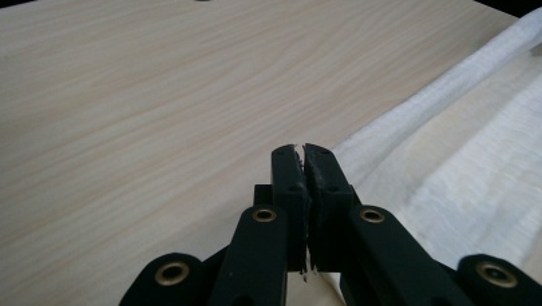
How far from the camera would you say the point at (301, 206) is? 0.077 m
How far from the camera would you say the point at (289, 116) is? 0.214 m
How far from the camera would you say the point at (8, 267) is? 0.144 m
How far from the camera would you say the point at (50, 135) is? 0.197 m
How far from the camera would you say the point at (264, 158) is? 0.190 m
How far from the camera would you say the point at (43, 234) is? 0.155 m
